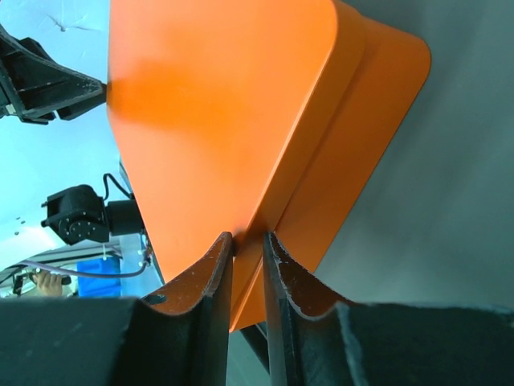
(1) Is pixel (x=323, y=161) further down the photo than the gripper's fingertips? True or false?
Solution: False.
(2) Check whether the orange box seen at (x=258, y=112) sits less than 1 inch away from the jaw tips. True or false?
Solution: False.
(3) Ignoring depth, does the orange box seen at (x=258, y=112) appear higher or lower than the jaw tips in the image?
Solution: Higher.
